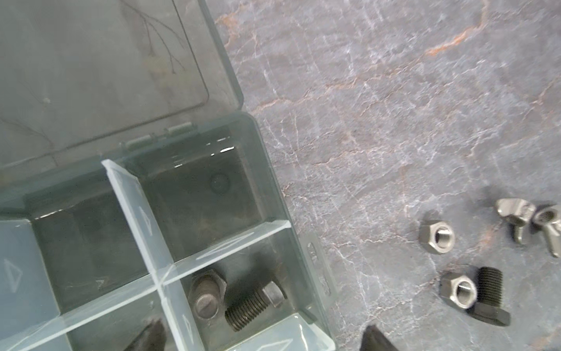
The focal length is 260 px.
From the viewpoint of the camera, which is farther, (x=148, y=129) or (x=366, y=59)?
(x=366, y=59)

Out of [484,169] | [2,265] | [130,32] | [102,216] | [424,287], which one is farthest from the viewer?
[484,169]

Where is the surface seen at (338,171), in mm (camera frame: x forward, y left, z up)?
(218, -46, 3)

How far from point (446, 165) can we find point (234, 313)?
0.712 feet

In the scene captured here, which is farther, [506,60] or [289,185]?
[506,60]

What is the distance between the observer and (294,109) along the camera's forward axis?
0.707 ft

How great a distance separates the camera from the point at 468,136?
25.9 cm

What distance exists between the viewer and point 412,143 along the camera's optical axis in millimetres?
241

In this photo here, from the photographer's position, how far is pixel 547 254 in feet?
0.87

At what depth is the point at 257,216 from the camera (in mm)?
192

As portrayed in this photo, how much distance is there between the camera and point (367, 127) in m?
0.23

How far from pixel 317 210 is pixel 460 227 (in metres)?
0.14

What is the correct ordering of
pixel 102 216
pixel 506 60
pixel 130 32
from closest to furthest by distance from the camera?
pixel 102 216, pixel 130 32, pixel 506 60

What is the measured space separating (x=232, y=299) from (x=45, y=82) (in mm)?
187

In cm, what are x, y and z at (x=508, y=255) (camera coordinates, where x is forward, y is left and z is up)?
(25.2, -20.8, -6.9)

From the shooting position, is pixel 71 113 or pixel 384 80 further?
pixel 384 80

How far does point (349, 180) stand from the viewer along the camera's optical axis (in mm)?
219

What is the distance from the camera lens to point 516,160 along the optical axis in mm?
270

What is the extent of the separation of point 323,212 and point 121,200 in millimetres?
142

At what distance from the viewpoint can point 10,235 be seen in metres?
0.13

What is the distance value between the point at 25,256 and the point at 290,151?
0.590ft

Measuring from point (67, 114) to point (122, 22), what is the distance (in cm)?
7.3

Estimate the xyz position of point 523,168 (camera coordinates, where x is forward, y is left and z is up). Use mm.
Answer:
(272, -234, 6)
